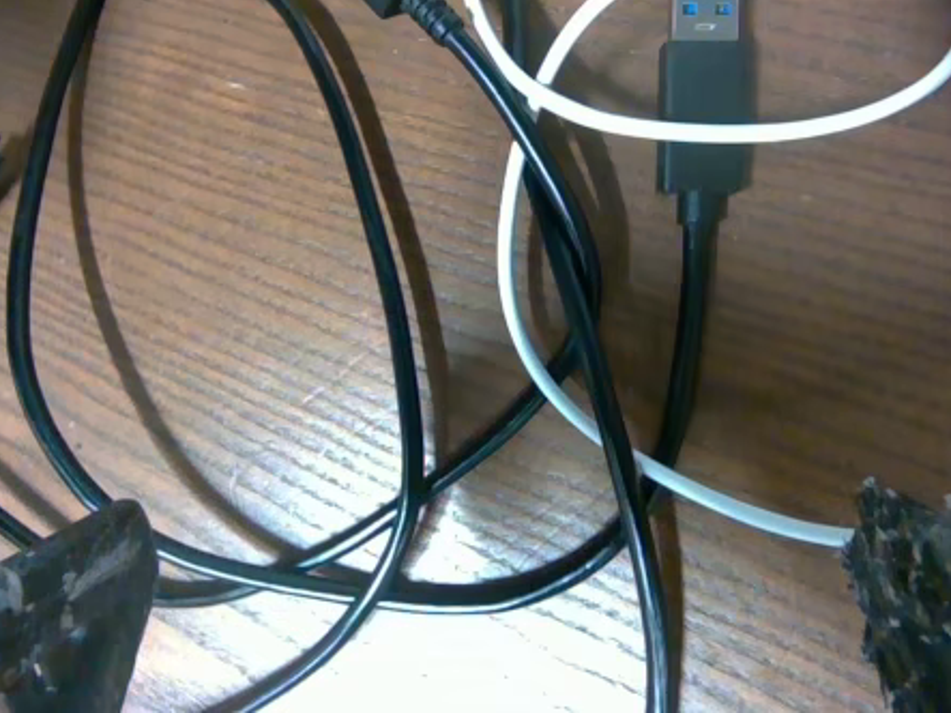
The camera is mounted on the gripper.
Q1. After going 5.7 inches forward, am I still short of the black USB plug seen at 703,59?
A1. Nope

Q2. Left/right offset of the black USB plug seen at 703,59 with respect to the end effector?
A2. 3.9 centimetres right

